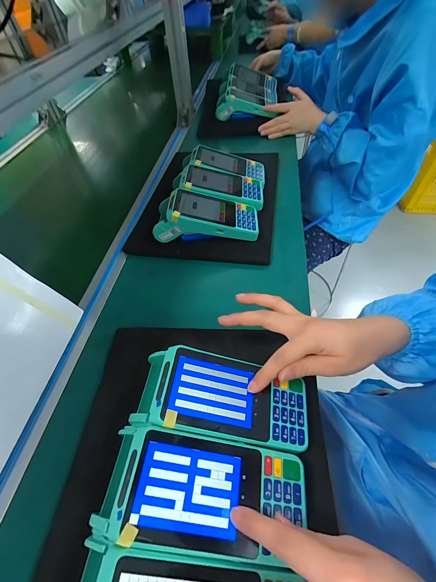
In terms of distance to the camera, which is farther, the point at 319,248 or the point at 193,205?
the point at 319,248

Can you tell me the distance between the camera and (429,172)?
1.23 metres

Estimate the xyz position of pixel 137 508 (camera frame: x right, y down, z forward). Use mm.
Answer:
(-59, 159, 193)

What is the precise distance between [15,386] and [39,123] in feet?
2.62

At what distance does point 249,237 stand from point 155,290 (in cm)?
17.4

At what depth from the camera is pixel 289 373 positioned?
9.82 inches

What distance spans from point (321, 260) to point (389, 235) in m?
1.06

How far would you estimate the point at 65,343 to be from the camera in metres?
0.36

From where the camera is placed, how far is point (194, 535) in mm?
191

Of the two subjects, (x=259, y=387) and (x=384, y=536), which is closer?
(x=259, y=387)

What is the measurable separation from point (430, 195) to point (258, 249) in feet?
4.64

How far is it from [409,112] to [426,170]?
3.236 feet

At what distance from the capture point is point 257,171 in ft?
1.72

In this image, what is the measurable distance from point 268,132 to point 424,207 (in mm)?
1223

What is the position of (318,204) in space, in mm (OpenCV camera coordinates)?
(301, -258, 792)

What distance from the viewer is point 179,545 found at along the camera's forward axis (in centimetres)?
18.6

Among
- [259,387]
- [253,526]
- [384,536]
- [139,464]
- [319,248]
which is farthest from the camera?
[319,248]

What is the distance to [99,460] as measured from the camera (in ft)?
0.87

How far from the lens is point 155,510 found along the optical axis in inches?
7.65

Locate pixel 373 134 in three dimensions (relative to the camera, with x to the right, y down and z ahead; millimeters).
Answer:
(329, -331, 561)

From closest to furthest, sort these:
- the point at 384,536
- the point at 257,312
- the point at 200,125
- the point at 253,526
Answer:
the point at 253,526 → the point at 257,312 → the point at 384,536 → the point at 200,125

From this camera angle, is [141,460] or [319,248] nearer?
[141,460]

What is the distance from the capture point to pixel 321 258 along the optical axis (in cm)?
80.7
